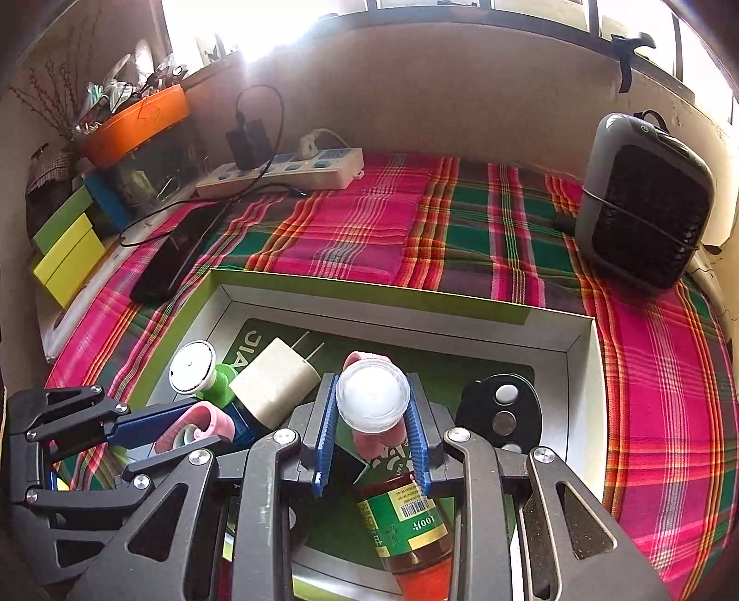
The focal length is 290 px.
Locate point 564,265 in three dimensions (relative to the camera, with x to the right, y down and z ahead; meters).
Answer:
(0.161, -0.036, 0.190)

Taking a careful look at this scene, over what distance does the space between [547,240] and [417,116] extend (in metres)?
0.23

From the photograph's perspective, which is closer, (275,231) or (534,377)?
(534,377)

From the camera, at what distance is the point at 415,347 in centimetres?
15.9

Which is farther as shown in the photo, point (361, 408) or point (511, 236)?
point (511, 236)

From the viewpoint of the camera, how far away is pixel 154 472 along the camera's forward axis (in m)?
0.07

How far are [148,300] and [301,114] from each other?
1.084 ft

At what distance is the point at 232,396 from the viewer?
0.15 meters

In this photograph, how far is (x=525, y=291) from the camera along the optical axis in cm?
17.2

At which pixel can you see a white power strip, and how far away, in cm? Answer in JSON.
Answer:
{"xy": [287, 171], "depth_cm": 30.4}

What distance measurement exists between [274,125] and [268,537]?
48.8cm

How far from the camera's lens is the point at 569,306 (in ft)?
0.54

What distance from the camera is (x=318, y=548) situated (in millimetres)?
96

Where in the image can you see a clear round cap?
(372, 398)

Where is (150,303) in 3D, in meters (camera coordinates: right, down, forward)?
(-0.218, -0.007, 0.224)

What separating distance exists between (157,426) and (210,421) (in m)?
0.03

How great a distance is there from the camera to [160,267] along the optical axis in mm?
246

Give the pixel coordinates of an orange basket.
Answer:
(139,125)

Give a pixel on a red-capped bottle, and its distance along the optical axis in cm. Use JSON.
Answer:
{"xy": [411, 523], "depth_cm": 7.8}

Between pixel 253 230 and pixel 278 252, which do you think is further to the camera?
pixel 253 230

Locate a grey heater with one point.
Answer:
[642, 204]

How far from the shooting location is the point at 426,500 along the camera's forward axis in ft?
0.28

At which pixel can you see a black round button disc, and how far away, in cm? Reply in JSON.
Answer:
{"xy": [501, 412], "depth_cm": 10.5}
